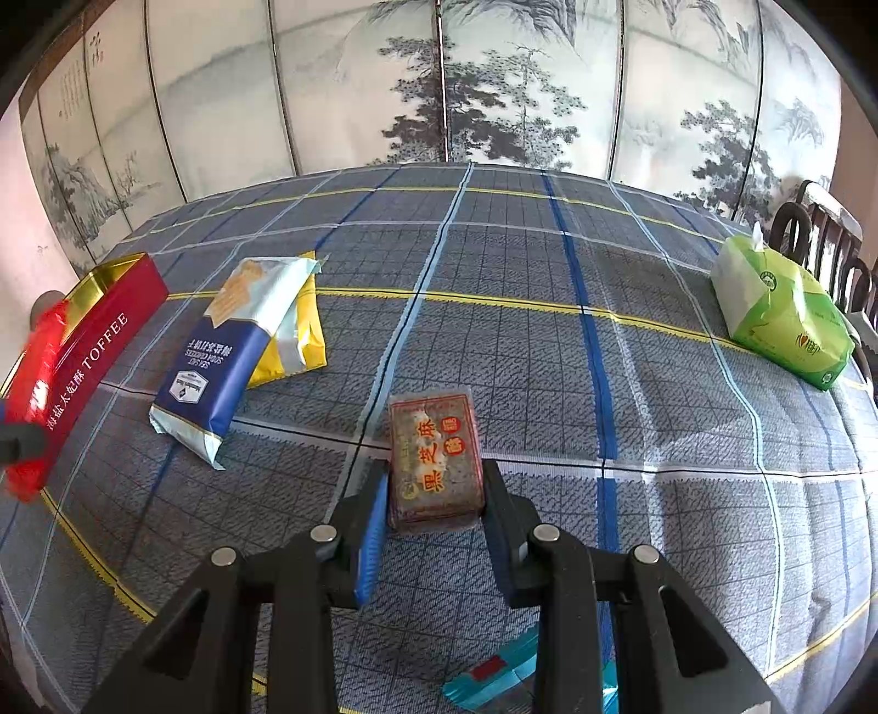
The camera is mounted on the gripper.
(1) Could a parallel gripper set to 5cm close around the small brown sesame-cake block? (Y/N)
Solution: Y
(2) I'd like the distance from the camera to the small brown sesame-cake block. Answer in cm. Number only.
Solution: 11
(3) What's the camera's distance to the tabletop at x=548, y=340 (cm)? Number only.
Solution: 18
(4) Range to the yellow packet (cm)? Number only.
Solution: 17
